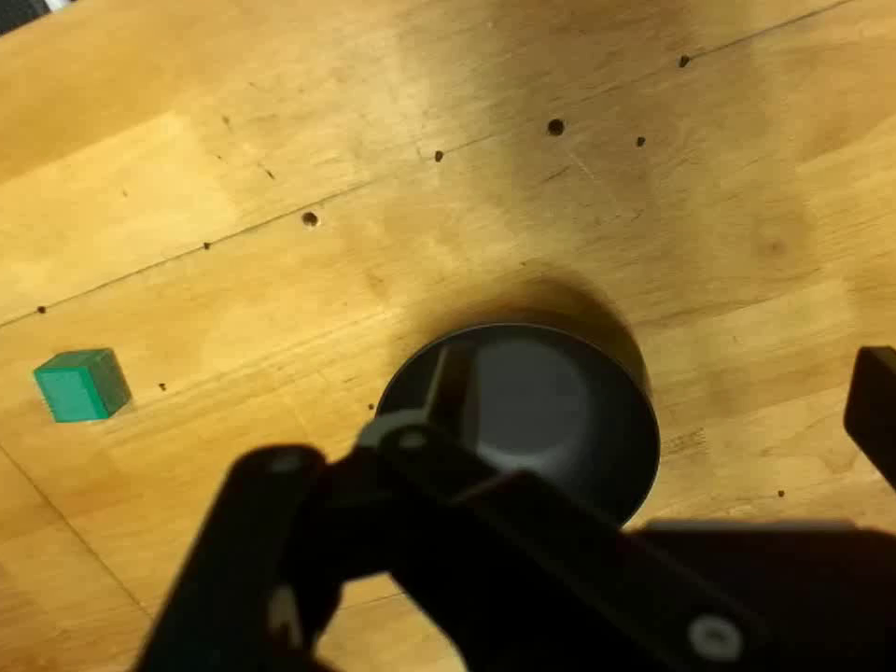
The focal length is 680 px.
**To centre the small green block at pixel (78, 376) by trimming the frame, which side should I trim, right or left?**
Right.

**For a grab at the centre of this view, which way should the robot correct to get the small green block at pixel (78, 376), left or right?**
Left.

